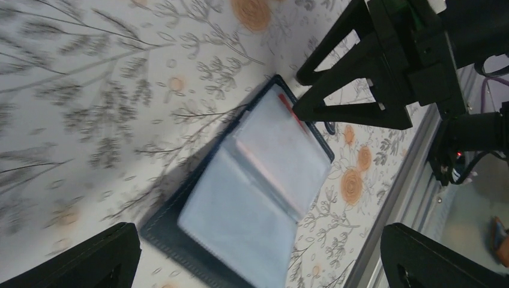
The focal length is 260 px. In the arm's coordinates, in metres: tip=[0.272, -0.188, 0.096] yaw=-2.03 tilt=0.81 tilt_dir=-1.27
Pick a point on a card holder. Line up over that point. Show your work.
Card holder: pixel (214, 267)
Going straight down, the gripper lands at: (193, 213)
Gap right in the picture ≈ 0.027 m
Gap up in the picture ≈ -0.044 m
Picture right, in the arm's axes = (cos(yaw), sin(yaw)) = (cos(-2.03), sin(-2.03)) = (-0.443, -0.896)
Picture up, in the arm's axes = (-sin(yaw), cos(yaw)) = (0.896, -0.443)
Move = gap right · picture right + gap up · picture up = 0.027 · (-0.443, -0.896) + (-0.044) · (0.896, -0.443) = (-0.051, -0.005) m
New position = tip + move = (0.272, -0.188) + (-0.051, -0.005) = (0.221, -0.193) m
Distance to move = √((-0.051)² + (-0.005)²) = 0.051 m
Lined up already (within 0.02 m)? 0.051 ≥ 0.02, so no
